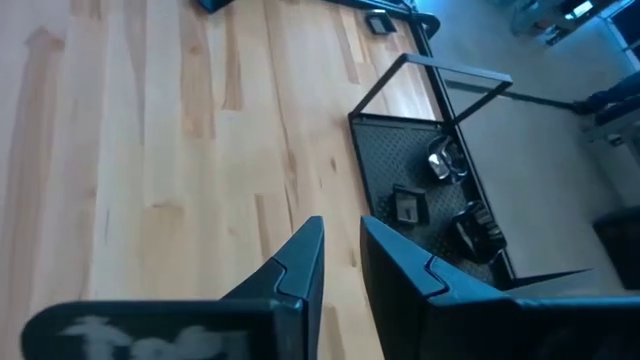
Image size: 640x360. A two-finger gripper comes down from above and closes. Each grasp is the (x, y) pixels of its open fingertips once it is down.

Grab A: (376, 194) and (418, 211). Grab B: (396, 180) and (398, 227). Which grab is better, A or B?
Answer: B

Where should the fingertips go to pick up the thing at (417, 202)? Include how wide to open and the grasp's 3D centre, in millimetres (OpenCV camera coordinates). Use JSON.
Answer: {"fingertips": [[389, 203], [431, 208]], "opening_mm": 82, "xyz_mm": [149, 46, 525]}

